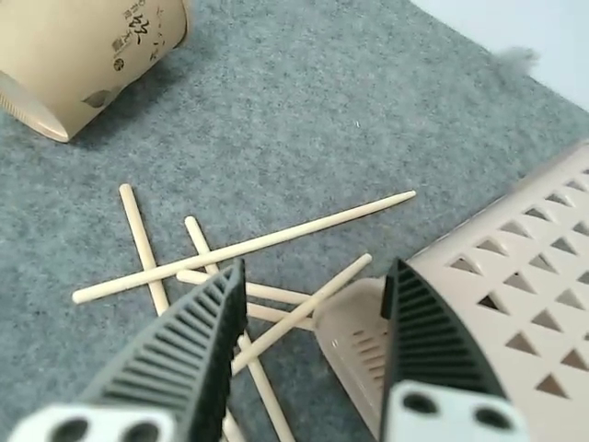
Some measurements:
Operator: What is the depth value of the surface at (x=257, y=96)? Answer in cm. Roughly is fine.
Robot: 27 centimetres.
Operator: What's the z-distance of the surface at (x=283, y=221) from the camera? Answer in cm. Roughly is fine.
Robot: 23 centimetres.
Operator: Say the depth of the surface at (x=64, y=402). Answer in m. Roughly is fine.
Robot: 0.17 metres.
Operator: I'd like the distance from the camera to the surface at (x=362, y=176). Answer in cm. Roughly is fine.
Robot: 26 centimetres.
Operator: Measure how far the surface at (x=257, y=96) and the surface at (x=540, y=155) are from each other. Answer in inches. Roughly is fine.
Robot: 9 inches.
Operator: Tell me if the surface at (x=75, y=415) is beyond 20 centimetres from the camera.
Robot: No.
